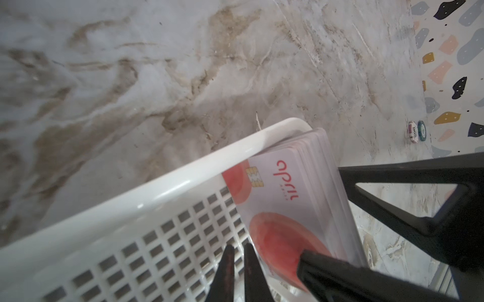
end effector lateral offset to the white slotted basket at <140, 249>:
0.050m left.
